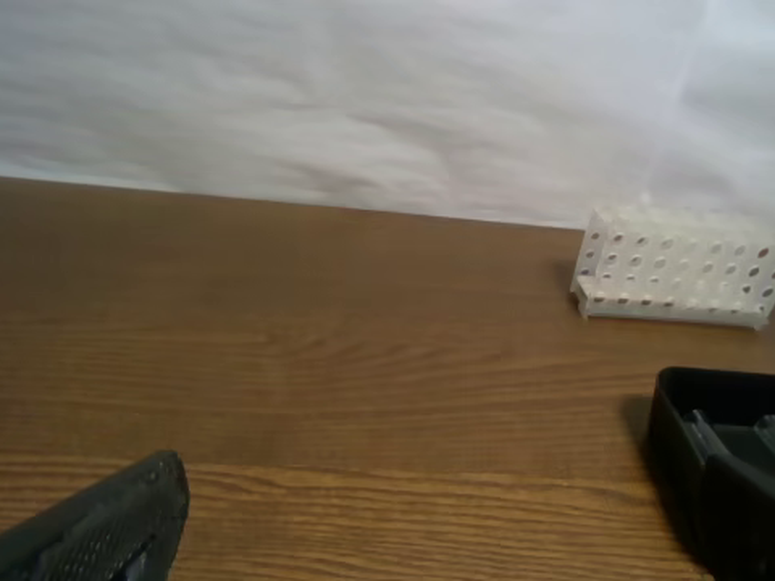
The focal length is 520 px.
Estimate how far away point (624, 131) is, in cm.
58.8
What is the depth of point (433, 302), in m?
0.466
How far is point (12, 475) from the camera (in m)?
0.275
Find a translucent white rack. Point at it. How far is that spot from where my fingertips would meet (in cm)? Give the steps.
Where the fingertips would meet: at (440, 485), depth ≈ 9.7 cm
Translucent white rack: at (677, 265), depth ≈ 45.7 cm
Forward = object depth − fingertip depth = 45.7 − 9.7 = 36.0 cm
Right of the fingertips ≈ 20.8 cm
Down from the fingertips ≈ -5.9 cm
Distance = √(forward² + right² + down²) = √(36.0² + 20.8² + (-5.9)²) = 42.0 cm
